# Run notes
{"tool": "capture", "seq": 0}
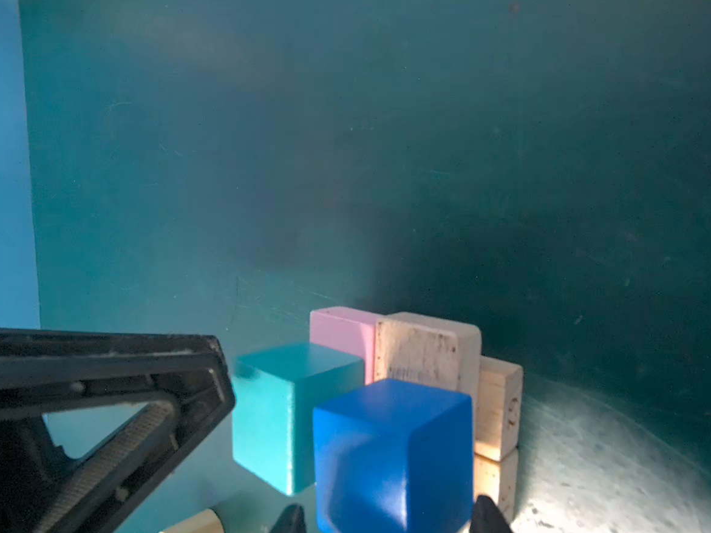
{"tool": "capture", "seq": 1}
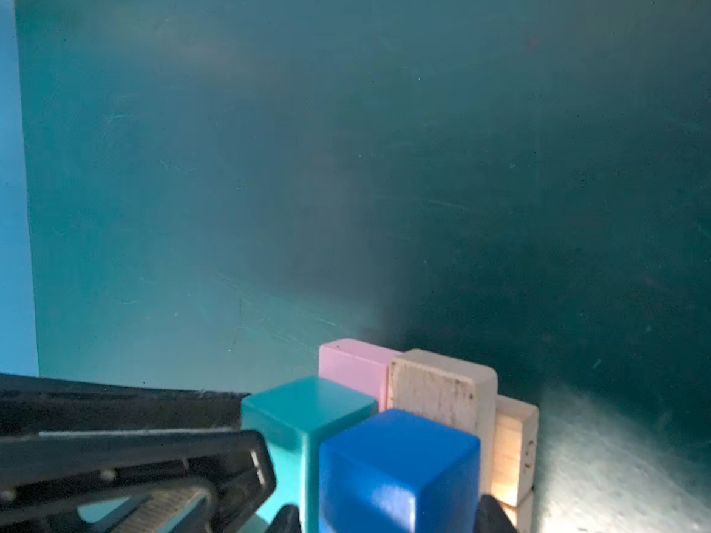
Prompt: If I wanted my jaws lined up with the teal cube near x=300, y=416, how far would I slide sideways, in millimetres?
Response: left: 19 mm

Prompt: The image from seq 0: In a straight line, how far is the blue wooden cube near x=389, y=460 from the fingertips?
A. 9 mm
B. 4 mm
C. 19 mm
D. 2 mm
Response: C

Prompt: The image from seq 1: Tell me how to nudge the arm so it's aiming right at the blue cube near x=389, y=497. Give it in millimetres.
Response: right: 4 mm, then up: 13 mm

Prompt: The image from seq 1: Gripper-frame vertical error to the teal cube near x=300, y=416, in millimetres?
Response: up: 9 mm

